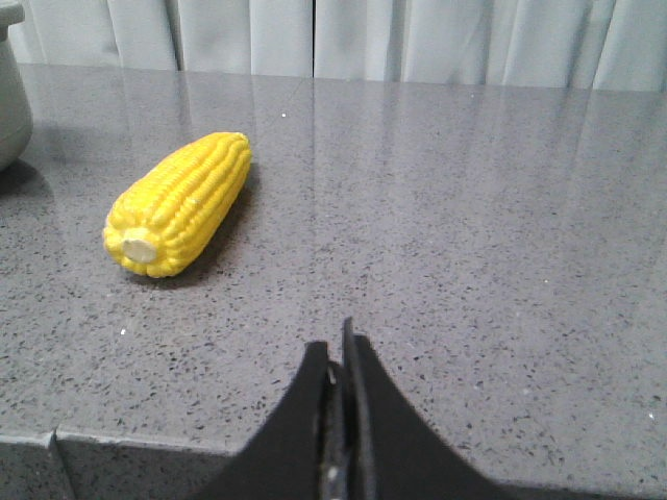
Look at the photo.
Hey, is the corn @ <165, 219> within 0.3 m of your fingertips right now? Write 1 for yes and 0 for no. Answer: 1
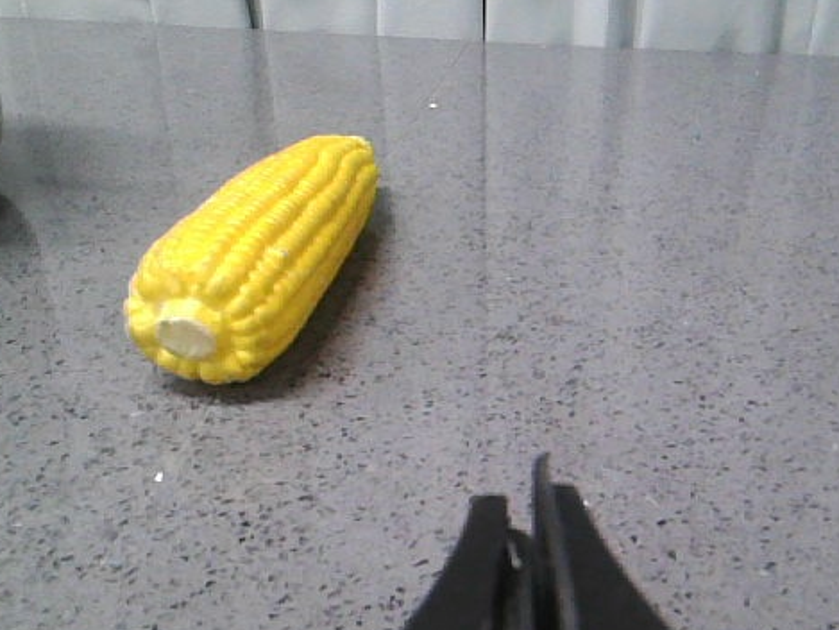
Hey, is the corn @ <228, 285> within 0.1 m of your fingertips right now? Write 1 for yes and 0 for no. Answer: 0
